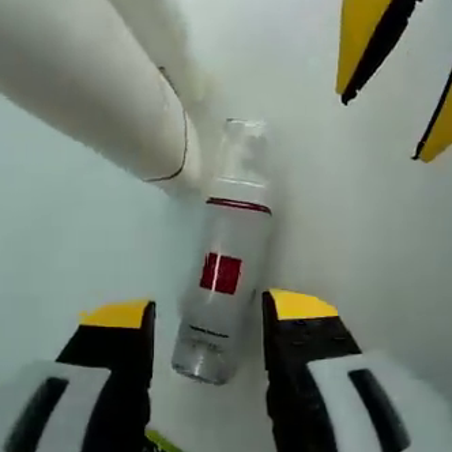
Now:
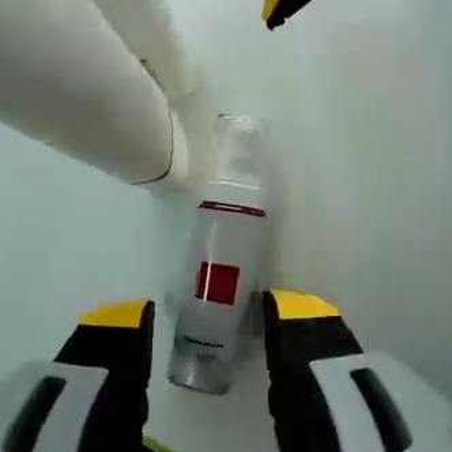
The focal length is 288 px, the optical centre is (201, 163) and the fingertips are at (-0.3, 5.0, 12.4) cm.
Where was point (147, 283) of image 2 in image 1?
[156, 277]
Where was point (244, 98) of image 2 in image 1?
[255, 104]
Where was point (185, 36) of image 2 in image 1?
[200, 45]
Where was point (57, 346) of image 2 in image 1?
[60, 346]
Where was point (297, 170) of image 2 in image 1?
[302, 173]
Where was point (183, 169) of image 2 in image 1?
[195, 170]
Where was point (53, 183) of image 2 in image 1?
[69, 181]
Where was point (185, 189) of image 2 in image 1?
[197, 190]
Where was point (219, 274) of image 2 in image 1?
[225, 265]
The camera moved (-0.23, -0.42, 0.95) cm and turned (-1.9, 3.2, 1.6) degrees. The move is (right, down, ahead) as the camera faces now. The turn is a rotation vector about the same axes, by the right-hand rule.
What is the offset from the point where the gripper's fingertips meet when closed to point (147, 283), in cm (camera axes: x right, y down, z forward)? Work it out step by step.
Match in image 1: (156, 277)
Lens distortion: too large to triangulate
Estimated depth ≈ 13.6 cm
Right of the camera ≈ -2.7 cm
Down from the camera ≈ 6.1 cm
From the fingertips = (right, down, depth) − fingertips = (-2.7, 6.1, 13.6) − (-0.3, 5.0, 12.4) = (-2.4, 1.1, 1.2) cm
Between the fingers? maybe
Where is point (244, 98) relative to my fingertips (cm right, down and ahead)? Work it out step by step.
Match in image 1: (255, 104)
Lens distortion: small
Without the rotation = (255, 104) rotated by (1.9, -3.2, -1.6) degrees = (237, 93)
Parallax in x = 237 − 244 = -7 px, too small to triangulate
Estimated depth ≈ 15.3 cm
Right of the camera ≈ 2.4 cm
Down from the camera ≈ -3.6 cm
From the fingertips = (right, down, depth) − fingertips = (2.4, -3.6, 15.3) − (-0.3, 5.0, 12.4) = (2.7, -8.6, 2.9) cm
Between the fingers? no
